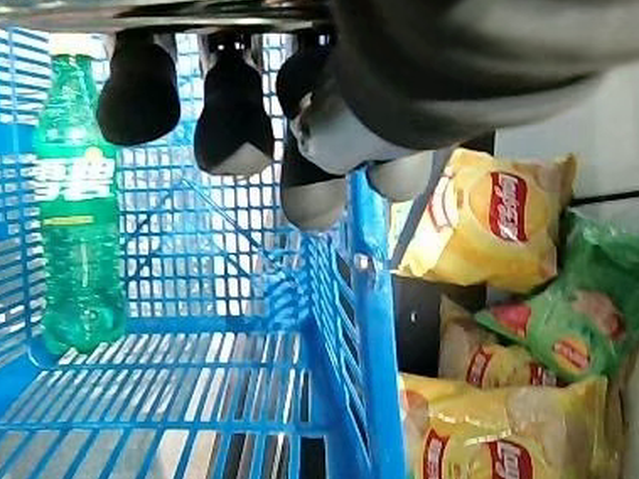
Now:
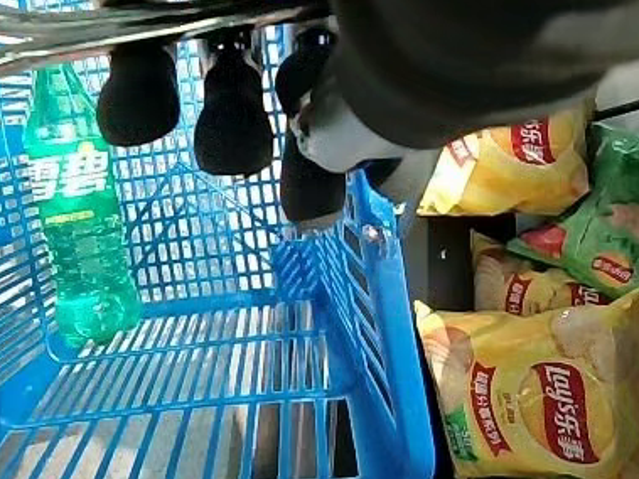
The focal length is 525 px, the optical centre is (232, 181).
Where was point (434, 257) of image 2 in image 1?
[404, 319]
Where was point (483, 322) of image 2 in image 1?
[443, 390]
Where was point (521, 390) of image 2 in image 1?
[472, 463]
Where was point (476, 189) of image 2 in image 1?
[451, 257]
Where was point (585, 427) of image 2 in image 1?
out of view
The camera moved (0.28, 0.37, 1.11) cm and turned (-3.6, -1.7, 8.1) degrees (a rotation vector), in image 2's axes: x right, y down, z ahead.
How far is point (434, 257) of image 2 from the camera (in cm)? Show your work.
Match in image 1: (404, 319)
Lens distortion: small
With the camera's turn undone = (404, 319) rotated by (3.6, 1.7, -8.1) degrees = (434, 259)
Parallax in y = 259 - 257 = 2 px, too small to triangulate
Depth by eye ≈ 64.0 cm
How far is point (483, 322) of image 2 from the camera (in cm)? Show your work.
Match in image 1: (443, 390)
Lens distortion: small
With the camera's turn undone = (443, 390) rotated by (3.6, 1.7, -8.1) degrees = (482, 323)
Parallax in x = 482 - 483 = -1 px, too small to triangulate
Depth by eye ≈ 53.0 cm
